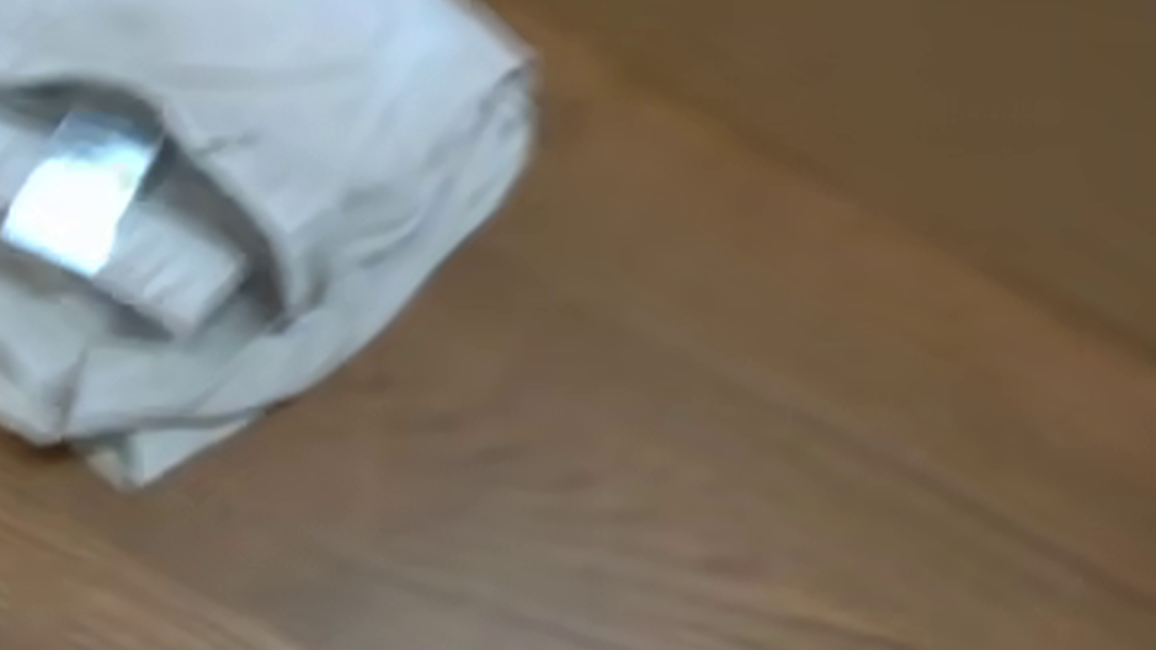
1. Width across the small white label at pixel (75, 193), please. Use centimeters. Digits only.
3.8
